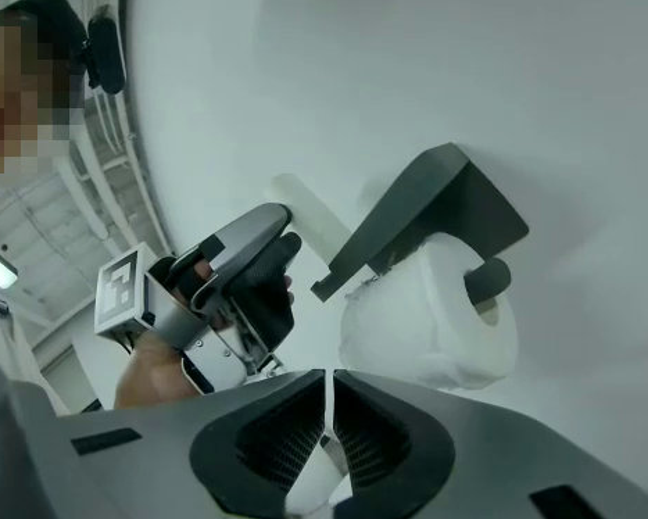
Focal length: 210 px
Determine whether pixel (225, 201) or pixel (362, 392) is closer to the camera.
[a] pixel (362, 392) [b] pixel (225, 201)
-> [a] pixel (362, 392)
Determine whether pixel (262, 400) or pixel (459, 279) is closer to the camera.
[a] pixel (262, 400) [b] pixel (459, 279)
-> [a] pixel (262, 400)
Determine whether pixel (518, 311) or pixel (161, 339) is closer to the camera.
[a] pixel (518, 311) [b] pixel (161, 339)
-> [b] pixel (161, 339)
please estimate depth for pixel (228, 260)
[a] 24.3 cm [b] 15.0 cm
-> [b] 15.0 cm
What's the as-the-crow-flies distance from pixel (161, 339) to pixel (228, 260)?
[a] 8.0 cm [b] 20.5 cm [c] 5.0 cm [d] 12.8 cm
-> [a] 8.0 cm
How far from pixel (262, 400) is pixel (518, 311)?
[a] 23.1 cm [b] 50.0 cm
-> [a] 23.1 cm
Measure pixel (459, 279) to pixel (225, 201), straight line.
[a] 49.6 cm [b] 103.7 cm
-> [a] 49.6 cm
